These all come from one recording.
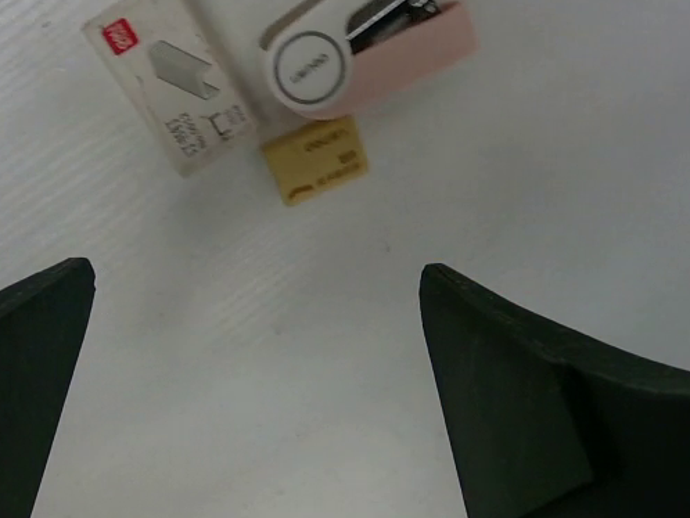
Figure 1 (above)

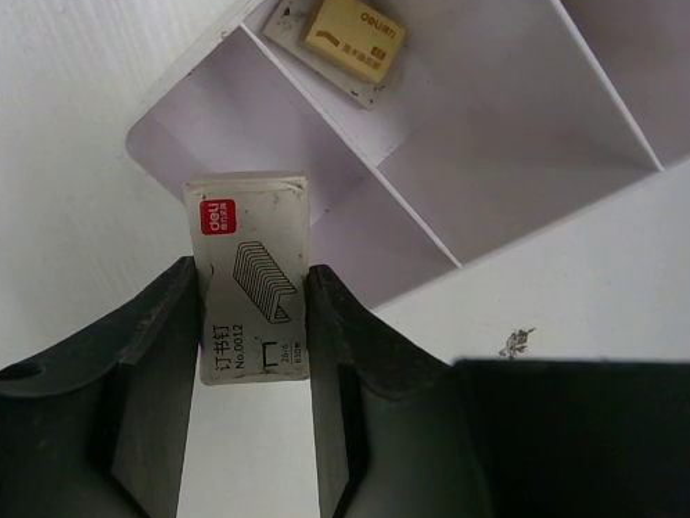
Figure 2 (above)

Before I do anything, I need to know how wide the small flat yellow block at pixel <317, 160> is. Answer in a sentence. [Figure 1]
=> I'd estimate 3.2 cm.
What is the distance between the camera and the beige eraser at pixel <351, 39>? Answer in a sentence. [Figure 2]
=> Its depth is about 19.1 cm.
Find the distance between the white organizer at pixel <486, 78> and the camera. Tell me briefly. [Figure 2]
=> 16.7 cm from the camera.
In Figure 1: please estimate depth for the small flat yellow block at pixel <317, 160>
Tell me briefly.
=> 18.1 cm, roughly.
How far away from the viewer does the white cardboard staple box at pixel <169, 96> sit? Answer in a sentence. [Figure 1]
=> It's 16.4 cm away.
